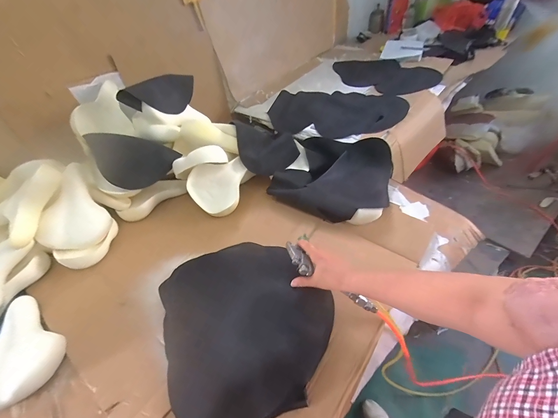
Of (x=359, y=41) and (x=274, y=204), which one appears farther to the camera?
(x=359, y=41)

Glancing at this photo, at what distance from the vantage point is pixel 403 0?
1531 mm

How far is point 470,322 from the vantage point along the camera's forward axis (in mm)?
366

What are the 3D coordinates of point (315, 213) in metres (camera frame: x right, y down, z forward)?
(0.118, 0.014, 0.853)

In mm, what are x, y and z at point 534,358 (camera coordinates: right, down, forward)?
(237, 139, 243)

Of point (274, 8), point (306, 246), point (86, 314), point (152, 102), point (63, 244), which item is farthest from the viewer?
point (274, 8)

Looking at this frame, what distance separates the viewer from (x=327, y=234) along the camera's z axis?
803 millimetres

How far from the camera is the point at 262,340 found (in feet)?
1.760

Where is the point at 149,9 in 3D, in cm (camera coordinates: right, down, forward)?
(-47.8, -73.9, 97.3)

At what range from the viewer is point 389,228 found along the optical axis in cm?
79.5

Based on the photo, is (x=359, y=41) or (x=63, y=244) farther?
(x=359, y=41)

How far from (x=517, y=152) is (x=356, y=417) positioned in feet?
6.337

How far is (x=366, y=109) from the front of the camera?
42.16 inches

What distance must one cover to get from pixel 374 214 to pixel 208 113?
947mm

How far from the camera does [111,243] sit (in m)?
0.839

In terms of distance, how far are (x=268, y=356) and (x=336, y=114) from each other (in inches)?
36.50

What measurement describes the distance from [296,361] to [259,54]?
1409 mm

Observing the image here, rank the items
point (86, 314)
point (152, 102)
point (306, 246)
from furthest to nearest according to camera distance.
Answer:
point (152, 102) > point (86, 314) > point (306, 246)

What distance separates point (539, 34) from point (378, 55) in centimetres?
103.5

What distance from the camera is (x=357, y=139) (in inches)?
38.19

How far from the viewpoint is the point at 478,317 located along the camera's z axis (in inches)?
13.83

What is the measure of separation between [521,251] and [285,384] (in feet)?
5.370

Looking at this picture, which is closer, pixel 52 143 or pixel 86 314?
pixel 86 314
